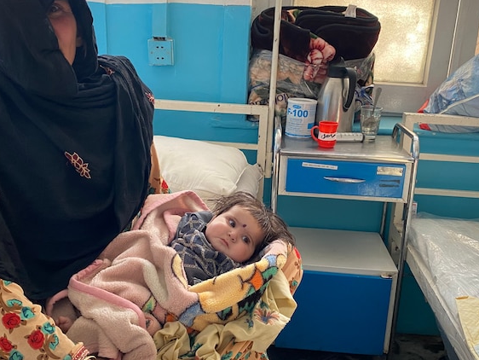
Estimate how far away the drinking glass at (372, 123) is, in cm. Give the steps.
Endpoints: (371, 105), (367, 141)
Real span ≈ 15.1 cm
Apparent span = √((371 - 367)² + (141 - 105)²) = 36 px
Focal length ≈ 550 px
Distance = focal length × real span / apparent span = 550 × 15.1 / 36 = 230.7 cm
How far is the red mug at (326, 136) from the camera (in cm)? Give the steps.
Endpoints: (324, 120), (324, 148)
Real span ≈ 10.6 cm
Apparent span = 148 - 120 = 28 px
Distance = focal length × real span / apparent span = 550 × 10.6 / 28 = 208.2 cm
